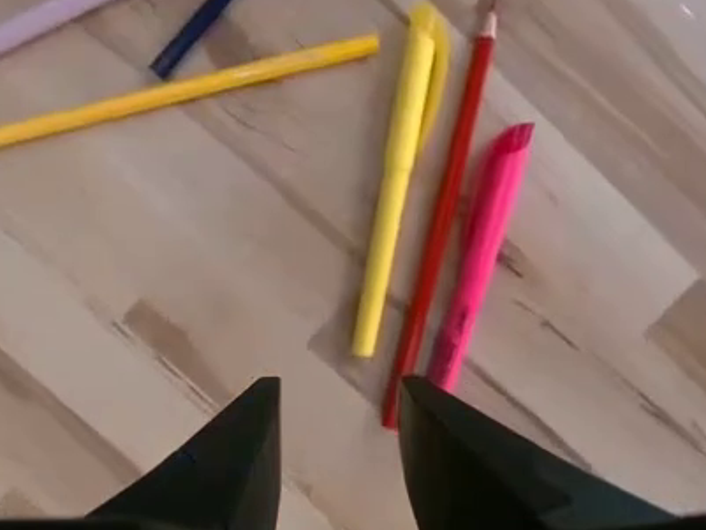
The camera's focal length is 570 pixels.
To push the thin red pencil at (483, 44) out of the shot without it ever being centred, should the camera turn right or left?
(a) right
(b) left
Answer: (b)
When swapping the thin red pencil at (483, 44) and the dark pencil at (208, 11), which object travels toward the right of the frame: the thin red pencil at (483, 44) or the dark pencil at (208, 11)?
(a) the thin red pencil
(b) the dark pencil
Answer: (b)
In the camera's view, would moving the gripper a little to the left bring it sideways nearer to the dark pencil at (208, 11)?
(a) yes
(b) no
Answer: (a)
